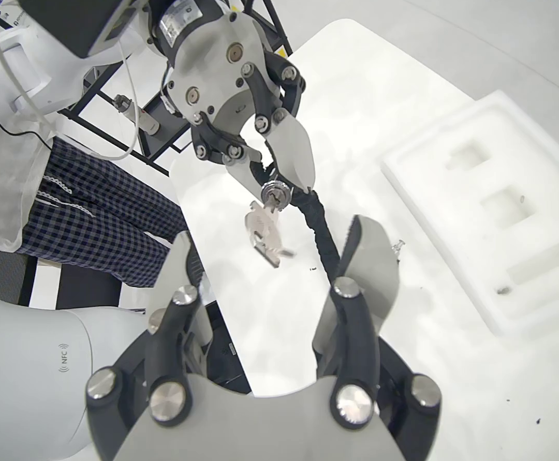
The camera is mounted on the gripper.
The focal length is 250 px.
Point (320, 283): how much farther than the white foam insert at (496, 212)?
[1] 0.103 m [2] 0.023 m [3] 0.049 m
1
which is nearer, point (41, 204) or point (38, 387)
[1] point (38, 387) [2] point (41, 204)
1
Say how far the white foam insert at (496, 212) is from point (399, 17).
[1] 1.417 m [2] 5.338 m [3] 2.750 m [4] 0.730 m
1
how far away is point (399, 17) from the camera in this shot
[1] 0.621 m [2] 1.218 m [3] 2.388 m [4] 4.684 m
2
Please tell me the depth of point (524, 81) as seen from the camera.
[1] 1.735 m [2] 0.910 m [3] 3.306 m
2
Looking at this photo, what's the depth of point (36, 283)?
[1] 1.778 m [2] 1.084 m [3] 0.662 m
2
